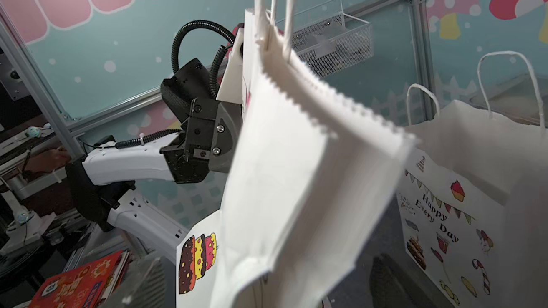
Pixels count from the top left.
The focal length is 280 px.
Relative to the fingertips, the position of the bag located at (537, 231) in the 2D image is higher.
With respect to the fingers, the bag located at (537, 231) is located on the right.
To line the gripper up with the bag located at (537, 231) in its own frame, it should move 331 mm right and 177 mm down.
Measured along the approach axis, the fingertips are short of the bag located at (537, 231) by 191 mm.
